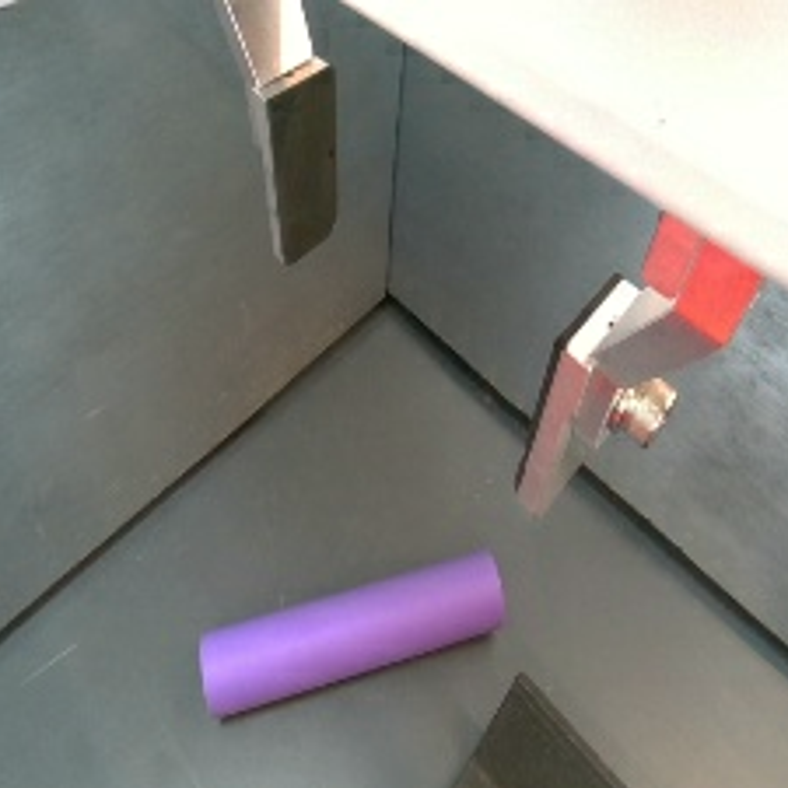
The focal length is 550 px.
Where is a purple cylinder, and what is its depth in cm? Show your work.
Pixel: (355, 635)
Opposite edges: (206, 678), (504, 587)
Apparent size = sqrt((504 - 206)^2 + (678 - 587)^2) = 312 px
Real size ≈ 14.9 cm
Depth = focal length * real size / apparent size = 550 * 14.9 / 312 = 26.3 cm
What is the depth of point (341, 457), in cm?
35.3
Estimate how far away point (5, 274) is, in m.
0.286
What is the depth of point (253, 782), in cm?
26.4
